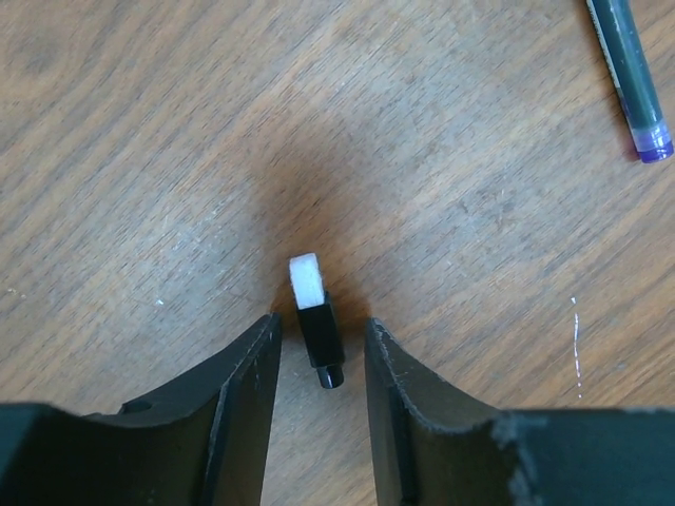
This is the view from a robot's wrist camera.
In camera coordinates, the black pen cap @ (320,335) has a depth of 5.6 in.
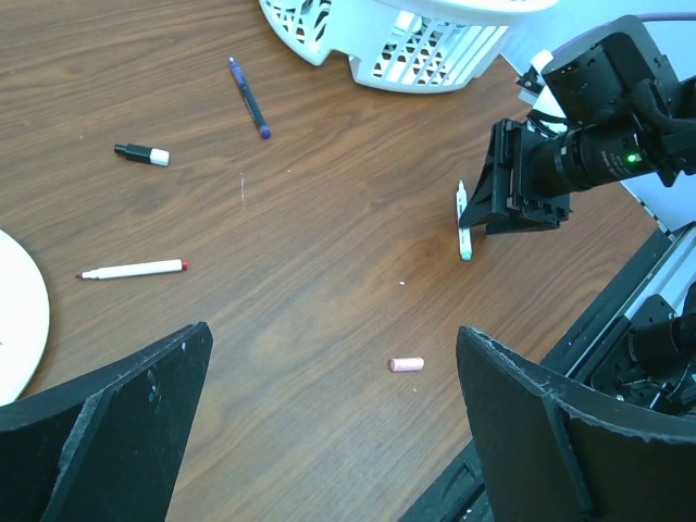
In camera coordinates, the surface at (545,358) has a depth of 18.6 in.
